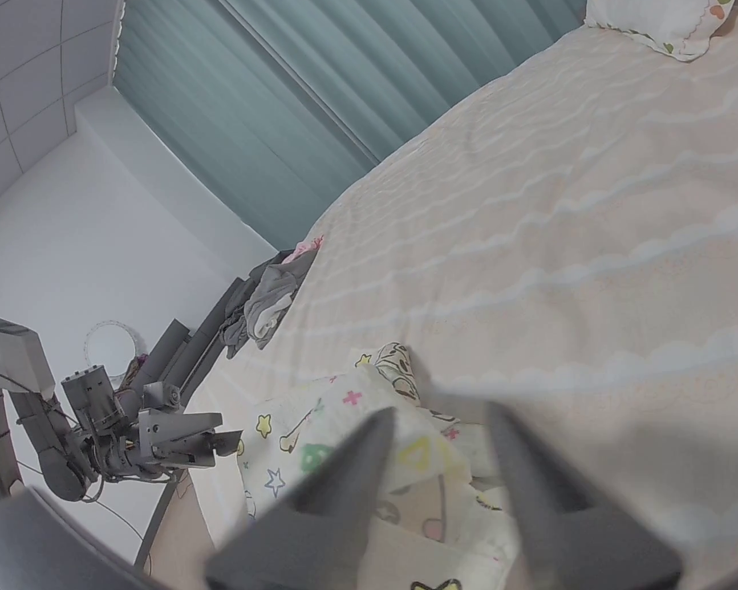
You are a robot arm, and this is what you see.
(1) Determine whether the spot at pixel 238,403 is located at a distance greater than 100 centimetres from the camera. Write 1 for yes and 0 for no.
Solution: 0
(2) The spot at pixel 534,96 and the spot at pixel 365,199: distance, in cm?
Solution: Straight line: 68.2 centimetres.
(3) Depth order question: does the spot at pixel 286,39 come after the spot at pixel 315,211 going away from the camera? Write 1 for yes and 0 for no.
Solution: 0
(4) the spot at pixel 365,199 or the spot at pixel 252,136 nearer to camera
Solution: The spot at pixel 365,199 is closest.
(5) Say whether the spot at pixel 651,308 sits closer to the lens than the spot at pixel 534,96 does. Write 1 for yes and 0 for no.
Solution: 1
